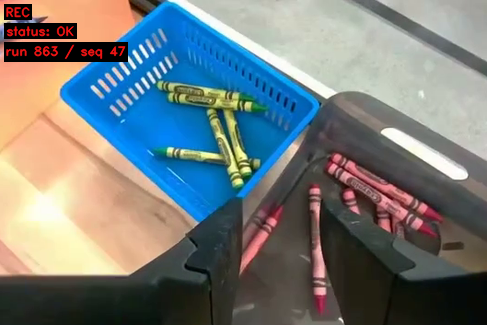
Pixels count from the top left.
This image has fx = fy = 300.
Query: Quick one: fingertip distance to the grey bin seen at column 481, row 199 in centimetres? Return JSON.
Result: {"answer_cm": 15.0}
